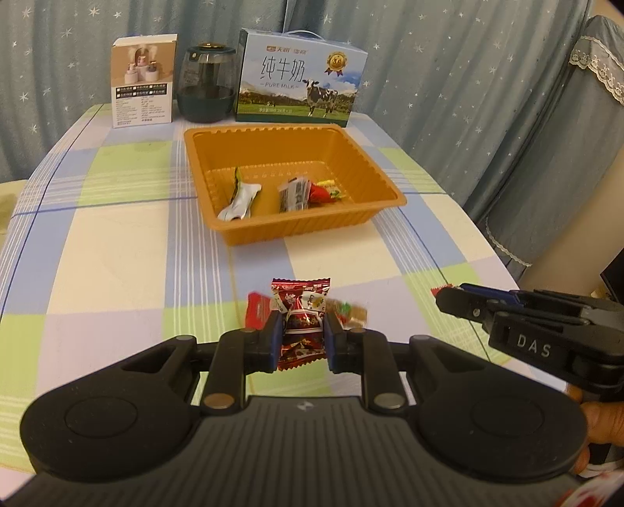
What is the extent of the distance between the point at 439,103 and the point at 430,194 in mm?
684

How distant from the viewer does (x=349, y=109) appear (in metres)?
0.64

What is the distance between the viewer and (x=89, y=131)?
454 mm

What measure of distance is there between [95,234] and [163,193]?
117mm

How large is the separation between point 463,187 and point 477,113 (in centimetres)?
35.1

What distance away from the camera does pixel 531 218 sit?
1.03 meters

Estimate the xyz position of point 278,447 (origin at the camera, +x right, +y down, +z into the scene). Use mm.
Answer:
(-5, 39, 46)

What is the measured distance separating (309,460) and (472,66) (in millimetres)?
1252

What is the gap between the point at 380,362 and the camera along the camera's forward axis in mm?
80

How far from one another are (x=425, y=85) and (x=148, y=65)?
849 mm

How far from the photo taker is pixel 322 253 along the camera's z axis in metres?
0.37

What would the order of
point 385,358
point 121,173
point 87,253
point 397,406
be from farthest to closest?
point 121,173
point 87,253
point 385,358
point 397,406

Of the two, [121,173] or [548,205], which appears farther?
[548,205]

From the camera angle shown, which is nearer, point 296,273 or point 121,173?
point 296,273

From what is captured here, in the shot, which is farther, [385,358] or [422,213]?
[422,213]

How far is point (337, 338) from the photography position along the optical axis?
0.11m

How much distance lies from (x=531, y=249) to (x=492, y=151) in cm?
52.7

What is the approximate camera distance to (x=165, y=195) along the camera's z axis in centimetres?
37.6

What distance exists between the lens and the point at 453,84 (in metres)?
0.89

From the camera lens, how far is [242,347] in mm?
89

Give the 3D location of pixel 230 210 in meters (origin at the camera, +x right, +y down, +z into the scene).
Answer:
(-0.090, -0.044, 0.343)

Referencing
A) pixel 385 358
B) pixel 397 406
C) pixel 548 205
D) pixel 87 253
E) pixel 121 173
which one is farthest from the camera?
pixel 548 205

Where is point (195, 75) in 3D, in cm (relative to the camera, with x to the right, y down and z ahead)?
(-21.0, -33.4, 46.6)
